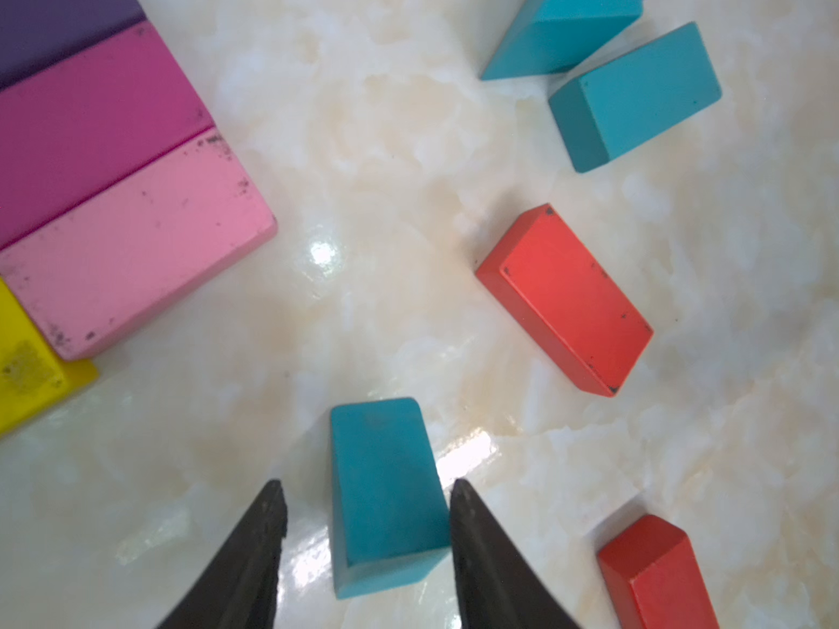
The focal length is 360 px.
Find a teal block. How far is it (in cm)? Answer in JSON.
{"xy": [621, 104], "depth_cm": 12.6}
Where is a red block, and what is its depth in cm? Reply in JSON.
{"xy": [542, 272], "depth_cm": 11.8}
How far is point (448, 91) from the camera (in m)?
0.127
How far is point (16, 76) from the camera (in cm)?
8.5
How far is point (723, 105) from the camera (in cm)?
15.8
